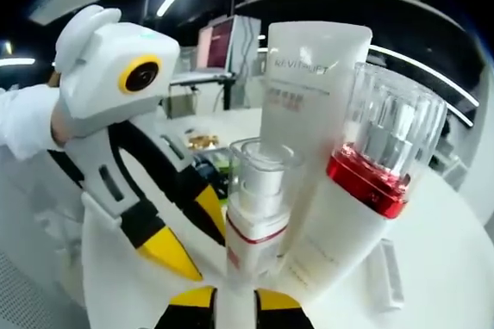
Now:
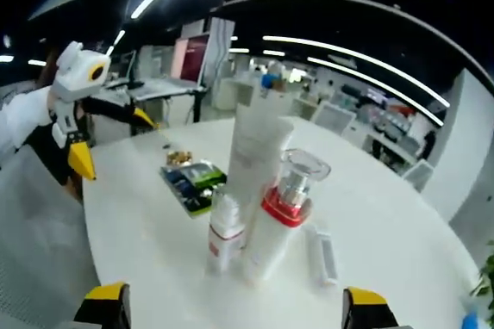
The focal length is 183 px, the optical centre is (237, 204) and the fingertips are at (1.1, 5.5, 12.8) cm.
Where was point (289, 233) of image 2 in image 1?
[379, 225]
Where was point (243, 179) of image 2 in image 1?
[287, 130]
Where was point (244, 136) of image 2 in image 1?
[285, 62]
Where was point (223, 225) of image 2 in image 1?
[250, 214]
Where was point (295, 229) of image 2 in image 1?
[390, 218]
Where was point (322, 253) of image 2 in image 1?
[385, 265]
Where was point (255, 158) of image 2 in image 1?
[306, 92]
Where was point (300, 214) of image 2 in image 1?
[400, 188]
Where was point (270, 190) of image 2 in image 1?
[341, 141]
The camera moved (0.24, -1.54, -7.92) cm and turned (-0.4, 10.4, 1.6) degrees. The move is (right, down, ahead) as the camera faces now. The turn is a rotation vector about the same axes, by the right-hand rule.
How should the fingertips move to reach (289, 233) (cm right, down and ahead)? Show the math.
In image 1: (379, 225)
Lens distortion: too large to triangulate
Depth ≈ 14.5 cm
Right of the camera ≈ 4.3 cm
Down from the camera ≈ 2.4 cm
Offset = (right, down, depth) − fingertips = (4.3, 2.4, 14.5) − (1.1, 5.5, 12.8) = (3.2, -3.1, 1.7) cm
Between the fingers? no
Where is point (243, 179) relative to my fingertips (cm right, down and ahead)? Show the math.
In image 1: (287, 130)
Lens distortion: small
Without the rotation = (287, 130) rotated by (0.4, -10.4, -1.6) degrees = (251, 130)
Parallax in y = 130 − 179 = -49 px
Pixels from centre = 130 − 204 = -74 px
Depth = (focal length × move down − pixels from centre × move ahead) ÷ parallax = (183 × (-1.54) − (-74) × (-7.92)) ÷ (-49) = (-281.82 − 586.08) ÷ (-49) = -867.9 ÷ (-49) = 17.7 cm
Right of the camera = (x − centre x) × depth ÷ focal length = (243 − 237) × 17.7 ÷ 183 = 0.6 cm
Down from the camera = (y − centre y) × depth ÷ focal length = (179 − 204) × 17.7 ÷ 183 = -2.4 cm
Offset = (right, down, depth) − fingertips = (0.6, -2.4, 17.7) − (1.1, 5.5, 12.8) = (-0.5, -7.9, 4.9) cm
Between the fingers? no
